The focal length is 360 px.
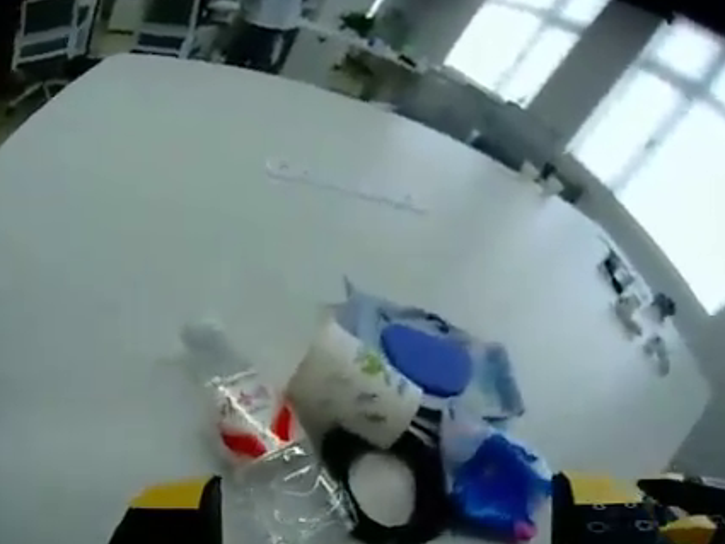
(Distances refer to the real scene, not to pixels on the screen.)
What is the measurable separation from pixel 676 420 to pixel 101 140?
130.5cm

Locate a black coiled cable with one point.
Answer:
(382, 495)

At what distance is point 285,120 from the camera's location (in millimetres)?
670

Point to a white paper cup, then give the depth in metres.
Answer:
(353, 384), 0.220 metres

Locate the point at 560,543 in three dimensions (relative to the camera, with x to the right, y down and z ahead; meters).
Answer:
(0.052, 0.069, 0.064)

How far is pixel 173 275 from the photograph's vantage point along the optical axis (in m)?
0.30

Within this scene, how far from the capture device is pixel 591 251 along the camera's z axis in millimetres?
1127

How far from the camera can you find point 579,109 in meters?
2.39

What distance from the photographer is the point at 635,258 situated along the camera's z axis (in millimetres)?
1945

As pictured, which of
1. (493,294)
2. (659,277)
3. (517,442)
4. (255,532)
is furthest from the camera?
(659,277)

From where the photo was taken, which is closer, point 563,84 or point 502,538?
point 502,538

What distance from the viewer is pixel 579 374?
49.4 centimetres

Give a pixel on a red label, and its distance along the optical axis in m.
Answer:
(255, 442), 0.180 m

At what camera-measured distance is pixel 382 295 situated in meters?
0.41

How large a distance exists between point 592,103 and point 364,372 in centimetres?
313.2

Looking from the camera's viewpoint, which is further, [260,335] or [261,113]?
[261,113]

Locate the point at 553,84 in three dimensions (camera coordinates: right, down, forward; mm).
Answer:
(1651, -1748, 2599)

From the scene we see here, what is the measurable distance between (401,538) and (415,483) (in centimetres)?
5.4

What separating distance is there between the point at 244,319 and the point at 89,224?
0.672 feet

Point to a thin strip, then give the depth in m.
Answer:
(340, 188), 0.551 m

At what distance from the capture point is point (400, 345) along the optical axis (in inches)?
13.67

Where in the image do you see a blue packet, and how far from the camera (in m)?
[497, 486], 0.254 m

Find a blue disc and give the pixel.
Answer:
(434,358)
